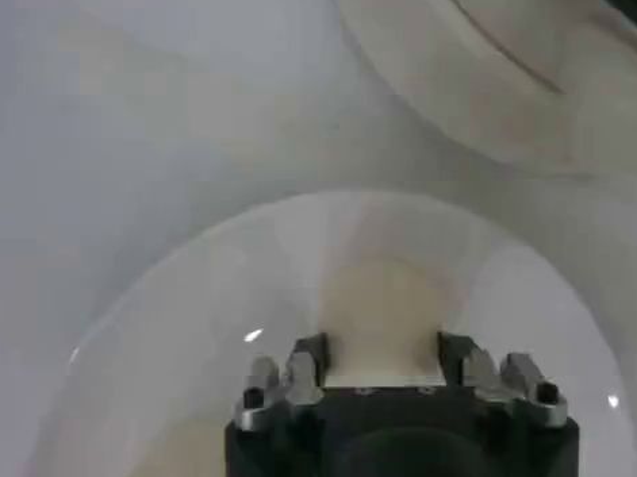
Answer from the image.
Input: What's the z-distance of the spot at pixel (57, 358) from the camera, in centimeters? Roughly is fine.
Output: ~22 cm.
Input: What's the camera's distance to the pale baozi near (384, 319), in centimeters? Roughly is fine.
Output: ~19 cm.
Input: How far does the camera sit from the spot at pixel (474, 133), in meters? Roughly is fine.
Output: ~0.21 m.
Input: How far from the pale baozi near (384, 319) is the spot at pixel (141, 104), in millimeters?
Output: ~163 mm.
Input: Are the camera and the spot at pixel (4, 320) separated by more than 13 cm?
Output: Yes.
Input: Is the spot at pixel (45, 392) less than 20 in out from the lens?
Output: Yes.
